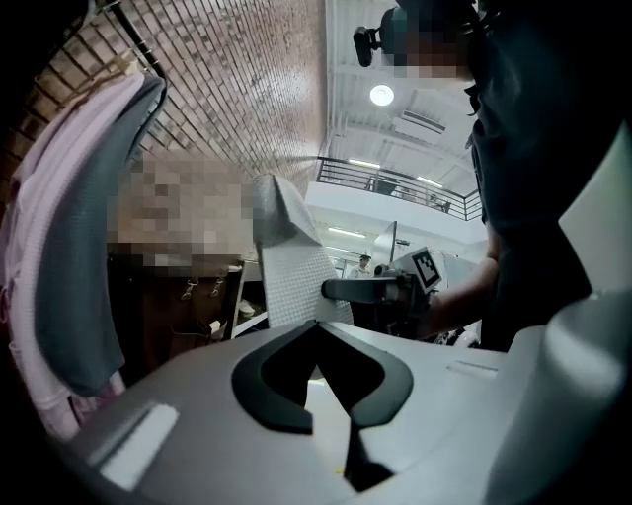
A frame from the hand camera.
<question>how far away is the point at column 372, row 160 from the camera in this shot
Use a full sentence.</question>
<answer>The camera is separated from the point at column 372, row 160 by 14.8 feet.</answer>
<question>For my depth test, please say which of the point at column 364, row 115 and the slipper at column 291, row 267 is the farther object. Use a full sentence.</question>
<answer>Comparing how far the point at column 364, row 115 and the slipper at column 291, row 267 are from the camera, the farther is the point at column 364, row 115.</answer>
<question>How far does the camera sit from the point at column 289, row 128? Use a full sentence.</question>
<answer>The camera is separated from the point at column 289, row 128 by 5.1 feet.</answer>
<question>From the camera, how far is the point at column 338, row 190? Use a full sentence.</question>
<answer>The camera is separated from the point at column 338, row 190 by 10.6 feet.</answer>
